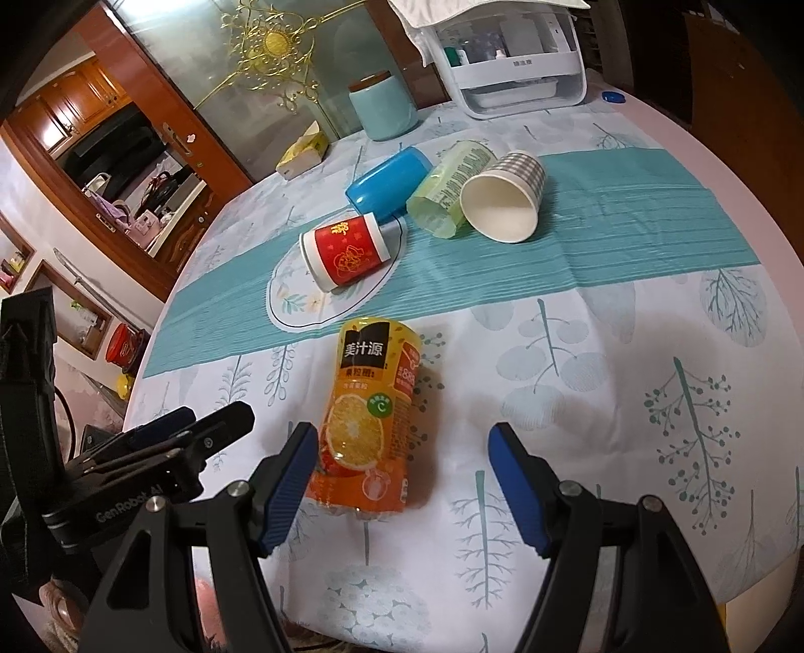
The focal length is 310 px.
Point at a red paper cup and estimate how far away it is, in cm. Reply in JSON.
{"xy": [339, 252], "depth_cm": 27.6}
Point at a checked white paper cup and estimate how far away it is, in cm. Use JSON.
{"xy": [501, 200], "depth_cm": 24.1}
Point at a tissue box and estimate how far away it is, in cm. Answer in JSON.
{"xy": [305, 152], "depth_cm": 54.2}
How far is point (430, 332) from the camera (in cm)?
25.1
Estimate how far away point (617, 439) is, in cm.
15.5
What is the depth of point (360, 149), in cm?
52.4
